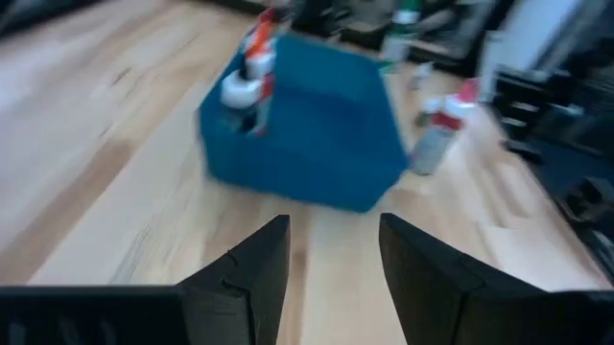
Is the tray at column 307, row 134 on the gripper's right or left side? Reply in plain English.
Left.
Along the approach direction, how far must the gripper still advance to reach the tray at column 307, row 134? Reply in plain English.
28.6 cm or so.
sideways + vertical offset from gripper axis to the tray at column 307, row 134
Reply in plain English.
Move 1.3 cm left and 2.9 cm down.
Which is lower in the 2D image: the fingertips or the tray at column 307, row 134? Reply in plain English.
The fingertips are lower in the 2D image.
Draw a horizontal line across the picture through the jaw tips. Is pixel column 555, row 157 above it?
Yes.
